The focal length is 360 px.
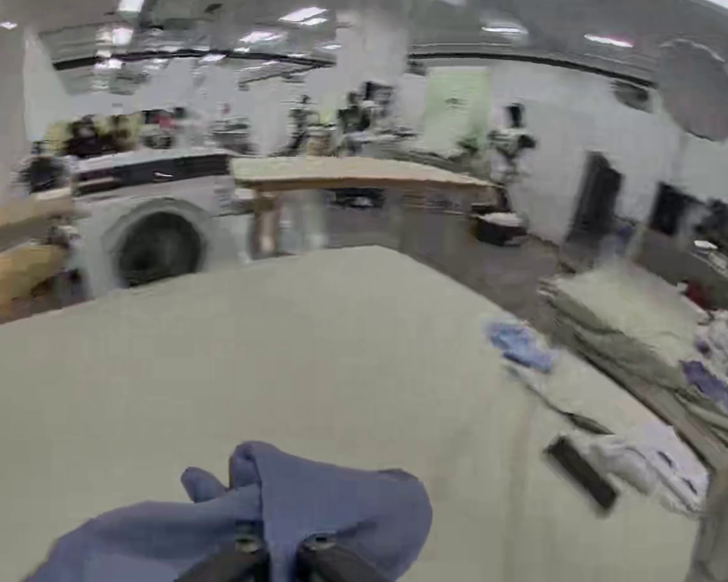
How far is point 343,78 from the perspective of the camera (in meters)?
6.08

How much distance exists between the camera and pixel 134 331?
0.60m

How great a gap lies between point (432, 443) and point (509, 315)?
54.5 centimetres

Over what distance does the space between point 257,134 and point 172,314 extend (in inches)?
296.08

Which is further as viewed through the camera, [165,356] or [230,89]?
[230,89]

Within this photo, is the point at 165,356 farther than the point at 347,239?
No

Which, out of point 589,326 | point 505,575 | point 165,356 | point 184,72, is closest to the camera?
point 505,575

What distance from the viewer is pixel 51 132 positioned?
4.37 meters

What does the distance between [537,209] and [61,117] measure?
25.588 ft

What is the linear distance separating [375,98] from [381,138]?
1.678ft

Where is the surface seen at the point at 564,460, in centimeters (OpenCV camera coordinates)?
(32.1, 23.4, 47.1)

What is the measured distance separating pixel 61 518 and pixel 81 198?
3.410ft

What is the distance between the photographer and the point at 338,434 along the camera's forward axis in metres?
0.45

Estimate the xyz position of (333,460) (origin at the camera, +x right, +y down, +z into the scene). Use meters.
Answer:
(-0.032, 0.207, 0.411)

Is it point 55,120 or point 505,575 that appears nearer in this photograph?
point 505,575

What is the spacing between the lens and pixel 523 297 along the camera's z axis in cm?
266.0

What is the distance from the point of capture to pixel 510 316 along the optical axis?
2.974ft

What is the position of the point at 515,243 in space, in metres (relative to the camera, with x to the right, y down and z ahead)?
(1.719, -0.576, 3.969)

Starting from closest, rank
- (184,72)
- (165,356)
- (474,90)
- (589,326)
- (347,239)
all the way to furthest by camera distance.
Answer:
(165,356) < (589,326) < (347,239) < (474,90) < (184,72)

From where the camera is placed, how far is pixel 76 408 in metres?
0.39

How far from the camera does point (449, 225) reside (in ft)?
13.92

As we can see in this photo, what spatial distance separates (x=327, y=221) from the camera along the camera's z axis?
3.69 metres

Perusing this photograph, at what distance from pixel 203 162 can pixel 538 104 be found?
4.44 m
